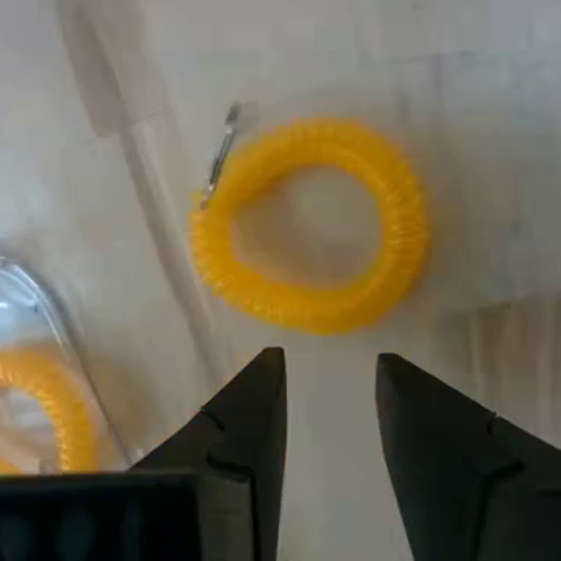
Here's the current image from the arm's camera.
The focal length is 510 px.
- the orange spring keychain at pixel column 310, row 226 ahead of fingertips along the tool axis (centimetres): 2.2
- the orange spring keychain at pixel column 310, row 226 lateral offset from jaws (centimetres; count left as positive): 0.5
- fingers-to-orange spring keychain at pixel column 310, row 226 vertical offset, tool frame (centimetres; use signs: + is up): 2.7
